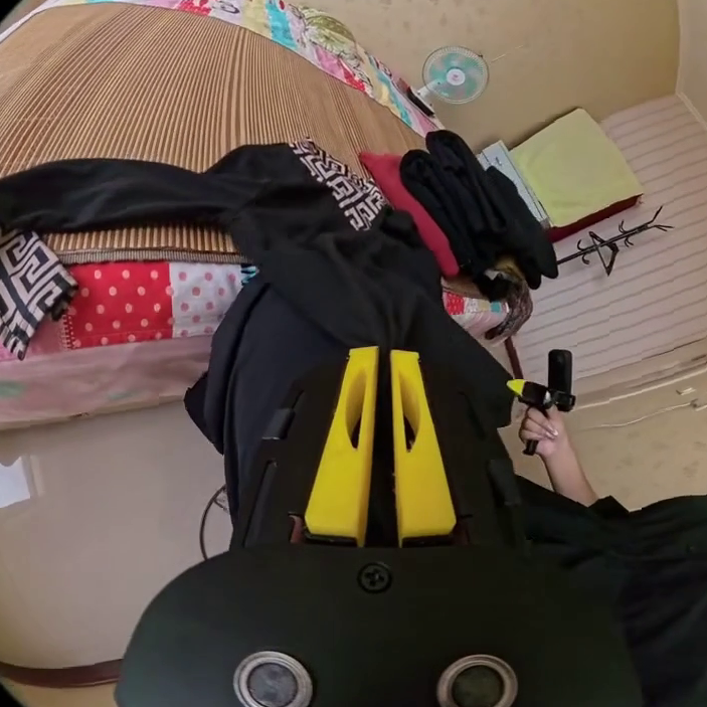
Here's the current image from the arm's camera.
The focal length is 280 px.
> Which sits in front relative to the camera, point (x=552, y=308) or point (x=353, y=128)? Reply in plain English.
Point (x=353, y=128) is nearer.
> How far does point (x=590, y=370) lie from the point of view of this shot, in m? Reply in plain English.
I'd say 2.23 metres.
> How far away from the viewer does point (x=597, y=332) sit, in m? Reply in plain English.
Approximately 2.12 metres.
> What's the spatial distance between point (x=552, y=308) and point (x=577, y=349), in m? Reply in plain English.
approx 0.50 metres
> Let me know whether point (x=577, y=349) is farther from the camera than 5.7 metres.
nope
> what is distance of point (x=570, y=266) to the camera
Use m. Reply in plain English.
2.19 metres, roughly.
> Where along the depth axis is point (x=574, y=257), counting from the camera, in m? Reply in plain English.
Estimated at 2.06 metres.
